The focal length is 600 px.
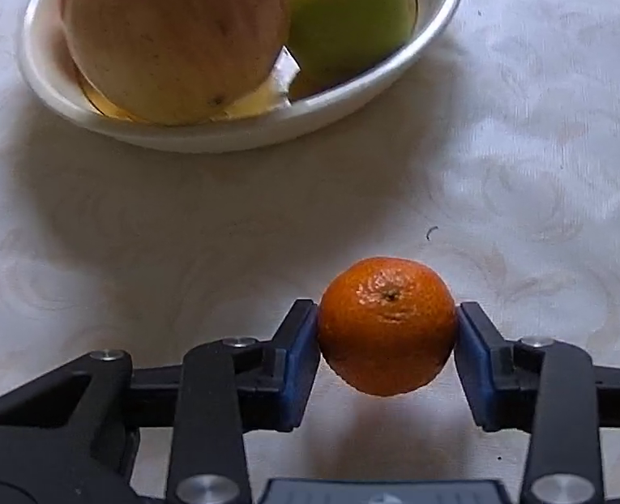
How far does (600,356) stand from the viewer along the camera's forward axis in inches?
6.56

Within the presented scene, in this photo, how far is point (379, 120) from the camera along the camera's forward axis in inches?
8.71

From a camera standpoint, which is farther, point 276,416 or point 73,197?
point 73,197

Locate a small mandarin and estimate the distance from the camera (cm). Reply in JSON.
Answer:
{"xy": [387, 335], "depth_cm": 12.2}

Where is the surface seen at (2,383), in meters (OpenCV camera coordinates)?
(-0.104, 0.047, 0.183)

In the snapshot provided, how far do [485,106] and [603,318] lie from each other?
3.73 inches

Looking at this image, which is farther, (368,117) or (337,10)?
(368,117)

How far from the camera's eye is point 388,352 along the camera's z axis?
0.401 ft

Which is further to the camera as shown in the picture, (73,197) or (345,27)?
(73,197)

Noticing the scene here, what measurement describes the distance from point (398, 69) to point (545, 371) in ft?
0.433

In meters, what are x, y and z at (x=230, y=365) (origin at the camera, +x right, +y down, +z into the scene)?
(-0.013, 0.018, 0.096)

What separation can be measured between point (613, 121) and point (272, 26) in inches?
5.44

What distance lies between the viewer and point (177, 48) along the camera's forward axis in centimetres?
15.3

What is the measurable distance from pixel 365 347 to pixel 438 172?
0.334 ft

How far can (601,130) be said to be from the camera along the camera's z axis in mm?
209

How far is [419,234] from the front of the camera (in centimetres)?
19.5

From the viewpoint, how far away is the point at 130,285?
7.76 inches

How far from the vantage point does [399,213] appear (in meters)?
0.200
